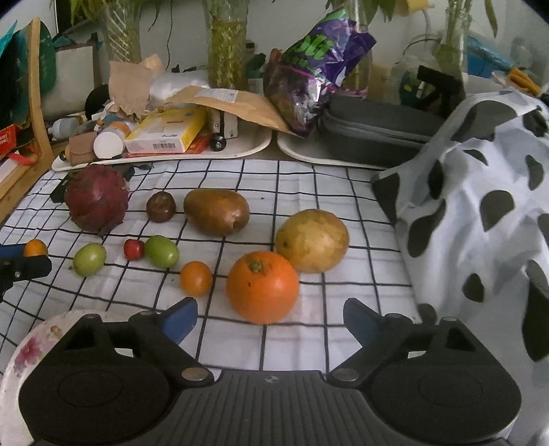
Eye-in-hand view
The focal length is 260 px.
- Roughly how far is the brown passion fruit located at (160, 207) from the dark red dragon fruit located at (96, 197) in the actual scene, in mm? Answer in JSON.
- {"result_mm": 71}
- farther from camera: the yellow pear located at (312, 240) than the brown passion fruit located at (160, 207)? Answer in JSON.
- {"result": false}
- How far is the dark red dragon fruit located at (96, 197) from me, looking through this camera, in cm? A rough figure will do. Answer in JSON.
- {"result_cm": 21}
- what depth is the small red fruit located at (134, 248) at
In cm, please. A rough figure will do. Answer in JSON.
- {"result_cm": 22}
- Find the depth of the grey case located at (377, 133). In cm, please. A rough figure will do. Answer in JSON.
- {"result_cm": 27}
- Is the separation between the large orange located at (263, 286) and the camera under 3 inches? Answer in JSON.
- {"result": false}
